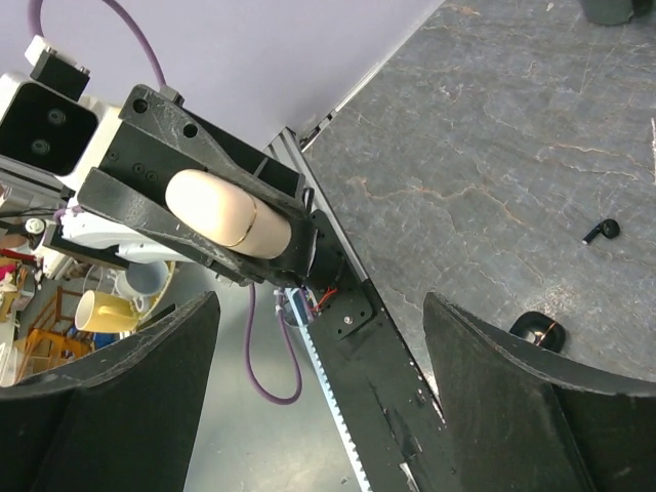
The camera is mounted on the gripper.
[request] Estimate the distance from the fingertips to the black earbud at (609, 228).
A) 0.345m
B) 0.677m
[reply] A
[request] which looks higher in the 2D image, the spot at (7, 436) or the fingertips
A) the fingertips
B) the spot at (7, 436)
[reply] A
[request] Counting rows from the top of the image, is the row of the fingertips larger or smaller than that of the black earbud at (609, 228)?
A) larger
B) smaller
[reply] A
